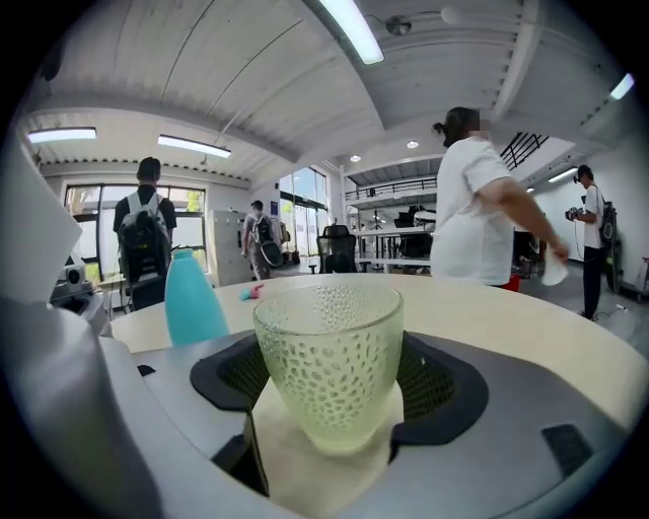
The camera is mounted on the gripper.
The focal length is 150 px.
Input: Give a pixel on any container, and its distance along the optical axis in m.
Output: [193, 300], 0.14 m
